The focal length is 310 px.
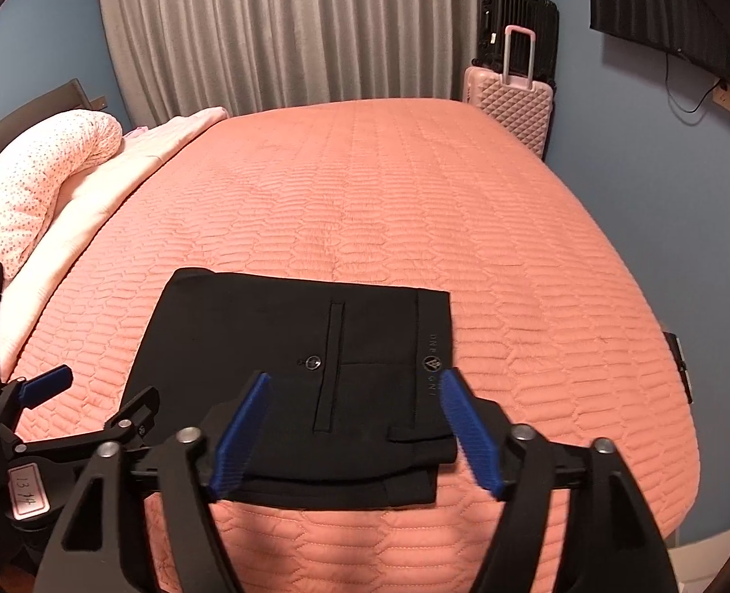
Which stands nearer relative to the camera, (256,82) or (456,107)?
(456,107)

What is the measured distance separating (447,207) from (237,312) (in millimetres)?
372

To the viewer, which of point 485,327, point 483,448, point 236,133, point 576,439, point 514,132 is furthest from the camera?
point 514,132

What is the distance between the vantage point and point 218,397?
0.273 meters

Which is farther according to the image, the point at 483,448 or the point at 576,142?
the point at 576,142

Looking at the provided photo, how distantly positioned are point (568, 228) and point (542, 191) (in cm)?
13.3

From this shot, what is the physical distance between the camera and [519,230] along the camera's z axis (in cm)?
44.5

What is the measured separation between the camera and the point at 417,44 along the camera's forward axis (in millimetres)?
1175

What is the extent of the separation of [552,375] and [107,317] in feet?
2.111

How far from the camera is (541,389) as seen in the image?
0.267m

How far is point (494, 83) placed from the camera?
1.045m

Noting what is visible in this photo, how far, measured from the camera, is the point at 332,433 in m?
0.229

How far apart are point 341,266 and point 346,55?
152.8 cm

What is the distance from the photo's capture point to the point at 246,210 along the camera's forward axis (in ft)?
1.753

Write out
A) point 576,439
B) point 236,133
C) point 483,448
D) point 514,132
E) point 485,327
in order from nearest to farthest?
point 483,448 → point 576,439 → point 485,327 → point 236,133 → point 514,132

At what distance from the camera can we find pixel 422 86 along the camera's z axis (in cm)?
137.2

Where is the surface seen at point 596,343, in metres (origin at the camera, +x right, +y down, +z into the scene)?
(0.290, 0.059, 0.295)

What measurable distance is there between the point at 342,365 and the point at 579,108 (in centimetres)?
144.4

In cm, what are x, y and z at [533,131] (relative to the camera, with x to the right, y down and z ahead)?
(84.0, -81.4, 117.5)

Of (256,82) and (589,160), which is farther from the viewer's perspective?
(256,82)

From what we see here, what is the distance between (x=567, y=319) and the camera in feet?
1.061

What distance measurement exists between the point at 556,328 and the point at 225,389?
0.383 m

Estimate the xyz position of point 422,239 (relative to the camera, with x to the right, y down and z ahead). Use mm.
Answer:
(85, -84, 434)
